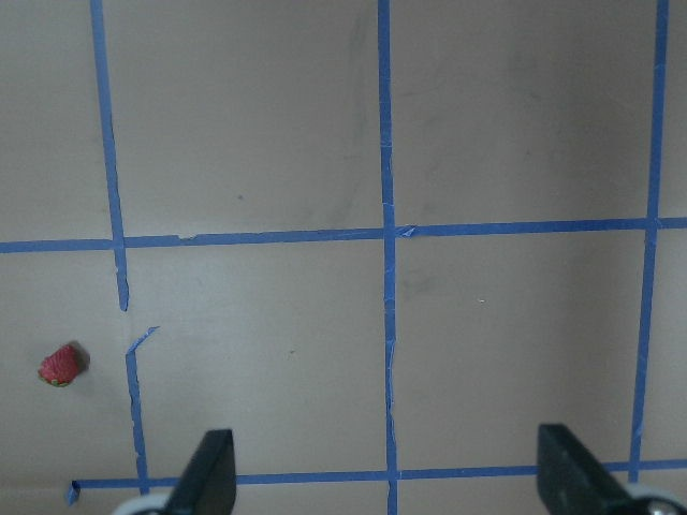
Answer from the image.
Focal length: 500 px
Q: L/R offset to the strawberry seen at (60, 367) from the tips? Report lengths in millimetres.
A: Left: 269 mm.
Q: How far should the end effector advance along its axis to be level with the strawberry seen at (60, 367)? Report lengths in millimetres.
A: 275 mm.
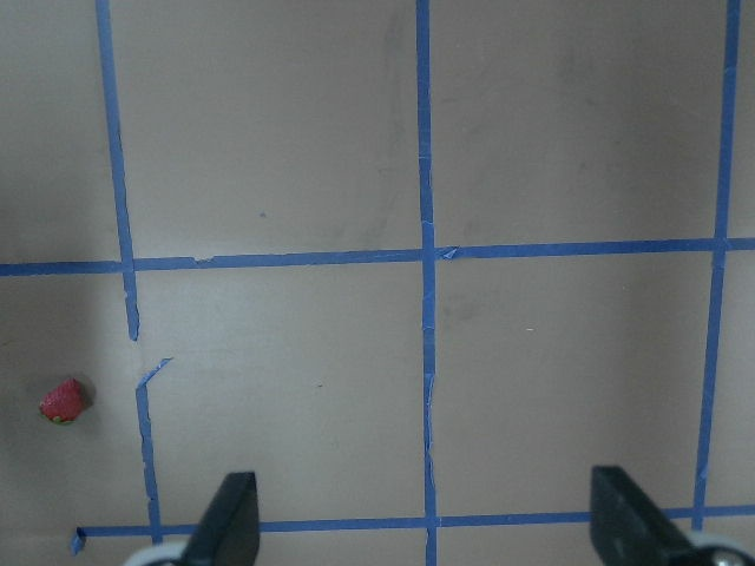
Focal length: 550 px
Q: L/R offset to the strawberry seen at (61, 406) from the tips? Report lengths in millimetres.
A: Left: 269 mm.
Q: How far should the end effector advance along its axis to be level with the strawberry seen at (61, 406)? Report lengths in millimetres.
A: 268 mm.
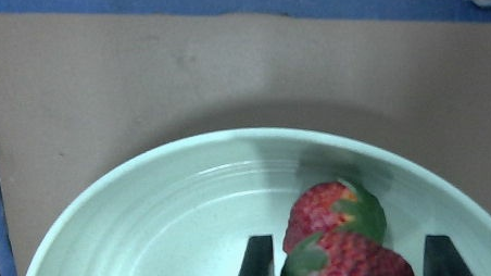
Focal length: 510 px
Q: L/R offset to the plate seen at (159, 231) from the tips? Report lengths in millimetres.
A: Left: 69 mm.
Q: How far should the end effector advance along its axis to be level with the plate seen at (159, 231)? Report lengths in millimetres.
A: 28 mm.
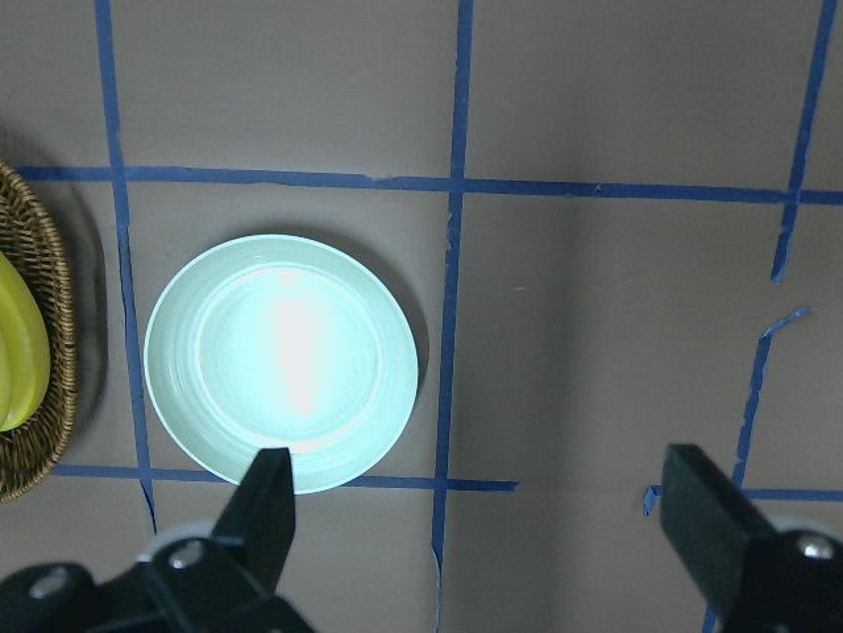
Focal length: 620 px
Q: L/R offset to the plate seen at (279, 346) from the tips? Report lengths in millimetres.
A: Left: 131 mm.
Q: How far should the end effector advance along its axis to be level with the plate seen at (279, 346)? Report lengths in millimetres.
A: 294 mm.
